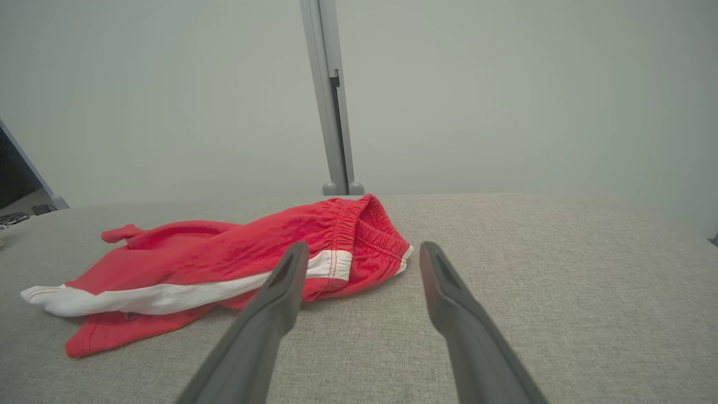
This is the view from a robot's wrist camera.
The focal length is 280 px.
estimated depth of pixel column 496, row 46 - 52.9 centimetres
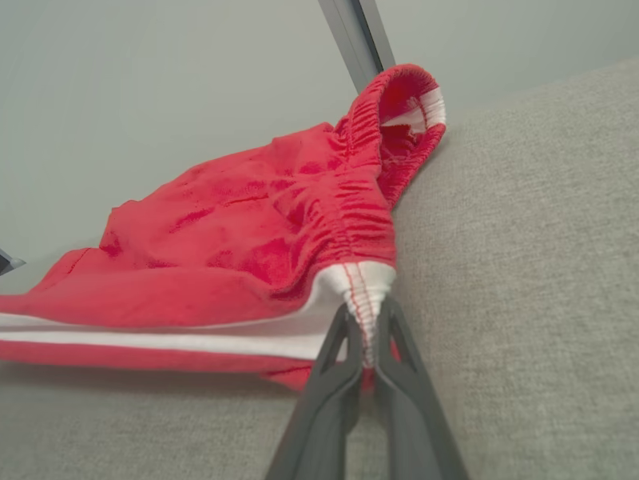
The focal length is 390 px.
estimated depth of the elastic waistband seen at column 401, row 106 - 22.2 centimetres
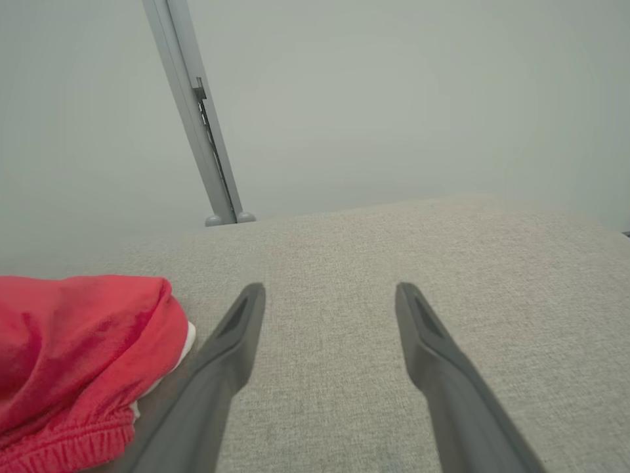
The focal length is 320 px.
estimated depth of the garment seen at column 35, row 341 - 14.7 centimetres
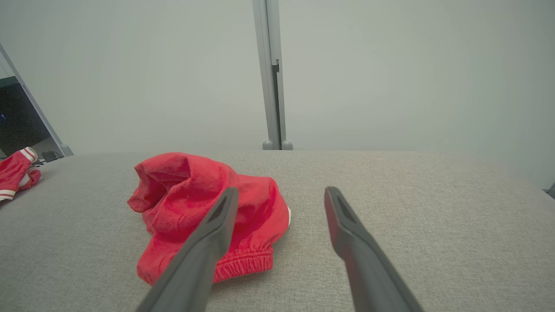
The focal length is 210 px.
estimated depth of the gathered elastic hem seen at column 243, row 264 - 19.0 centimetres
